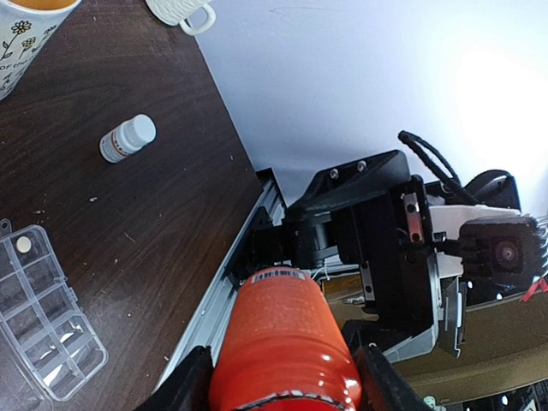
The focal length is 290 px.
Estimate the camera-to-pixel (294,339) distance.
About 8.1 centimetres

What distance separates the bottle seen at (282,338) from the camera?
About 8.1 centimetres

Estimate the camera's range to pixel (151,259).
About 29.7 centimetres

